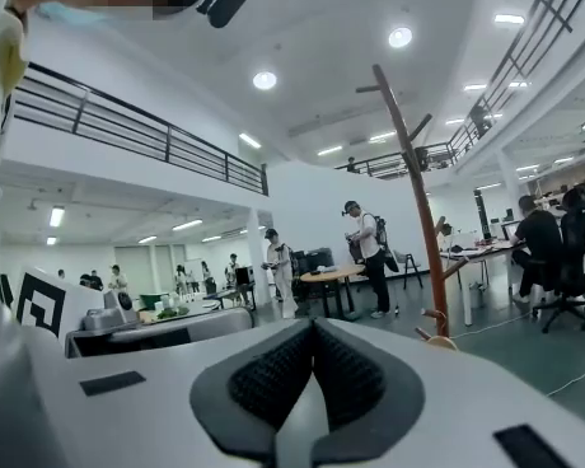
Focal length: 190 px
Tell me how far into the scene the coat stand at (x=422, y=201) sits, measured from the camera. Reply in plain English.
Maybe 0.45 m.
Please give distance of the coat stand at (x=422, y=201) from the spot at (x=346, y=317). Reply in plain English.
Roughly 2.72 m in a straight line.
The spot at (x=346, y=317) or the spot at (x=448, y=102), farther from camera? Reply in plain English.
Probably the spot at (x=448, y=102).
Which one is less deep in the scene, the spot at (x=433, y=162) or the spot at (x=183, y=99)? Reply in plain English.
The spot at (x=183, y=99) is the nearer one.
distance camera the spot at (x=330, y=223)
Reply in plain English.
Depth: 4.90 m.
